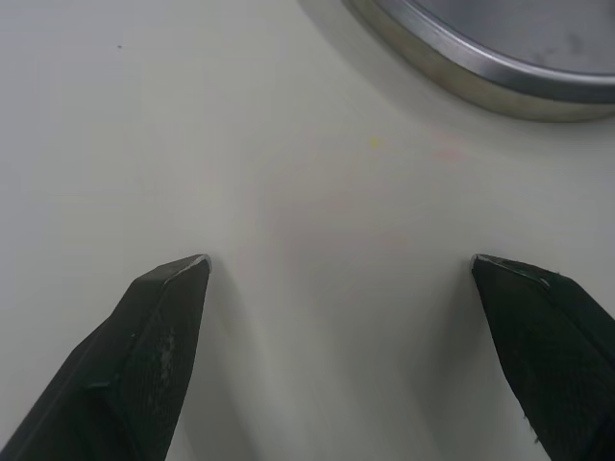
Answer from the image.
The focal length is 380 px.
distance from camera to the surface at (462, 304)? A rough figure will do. 10cm
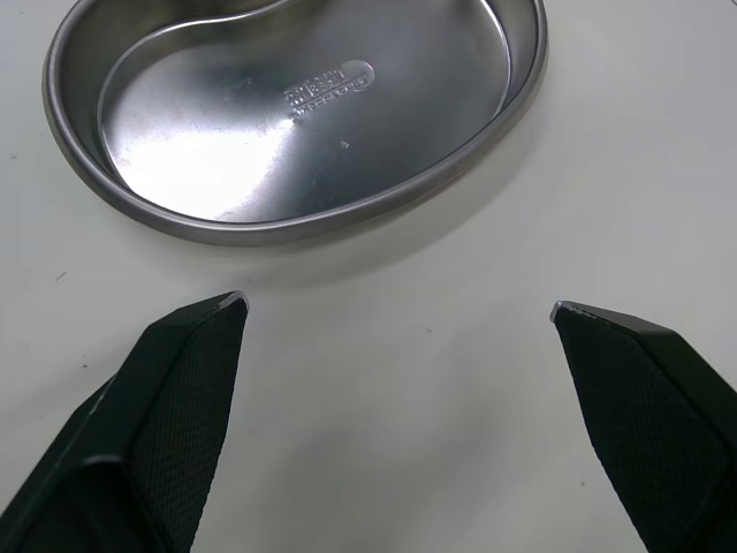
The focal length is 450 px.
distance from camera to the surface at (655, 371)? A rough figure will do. 7cm
